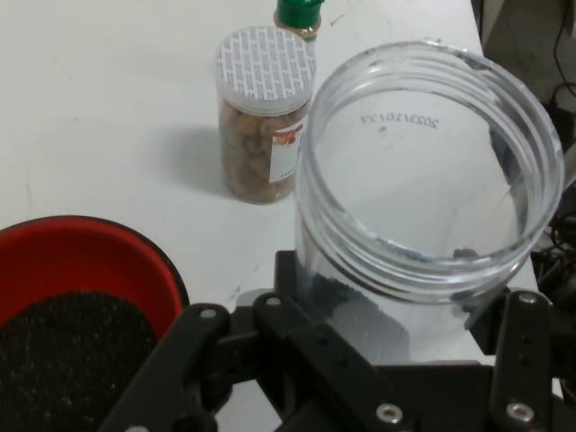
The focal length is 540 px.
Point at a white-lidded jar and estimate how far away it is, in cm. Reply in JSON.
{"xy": [265, 63], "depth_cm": 34.4}
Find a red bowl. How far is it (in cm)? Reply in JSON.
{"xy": [60, 254], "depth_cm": 35.4}
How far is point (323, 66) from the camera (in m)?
0.513
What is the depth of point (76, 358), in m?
0.334
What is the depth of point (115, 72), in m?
0.490
